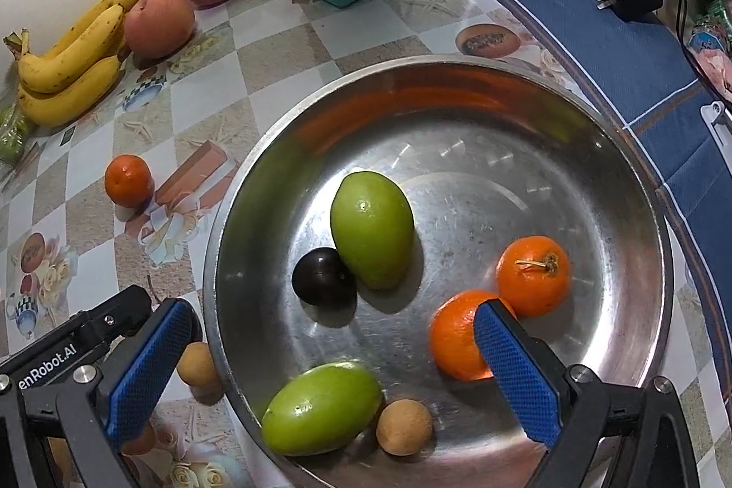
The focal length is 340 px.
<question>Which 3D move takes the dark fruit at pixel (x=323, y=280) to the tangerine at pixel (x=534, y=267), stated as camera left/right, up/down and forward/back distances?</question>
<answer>8.9 cm to the right / 0.8 cm up / 3.1 cm back</answer>
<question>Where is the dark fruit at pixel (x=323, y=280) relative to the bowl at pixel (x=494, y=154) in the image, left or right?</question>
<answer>Left</answer>
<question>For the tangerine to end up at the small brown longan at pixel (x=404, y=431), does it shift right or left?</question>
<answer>Left</answer>
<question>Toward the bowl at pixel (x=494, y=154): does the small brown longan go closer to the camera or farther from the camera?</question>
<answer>Farther</answer>
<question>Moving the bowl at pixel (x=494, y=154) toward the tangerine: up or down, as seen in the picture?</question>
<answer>Down</answer>
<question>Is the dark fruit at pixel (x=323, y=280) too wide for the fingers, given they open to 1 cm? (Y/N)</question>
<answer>Y</answer>
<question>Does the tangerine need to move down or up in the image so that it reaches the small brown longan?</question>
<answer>Down</answer>
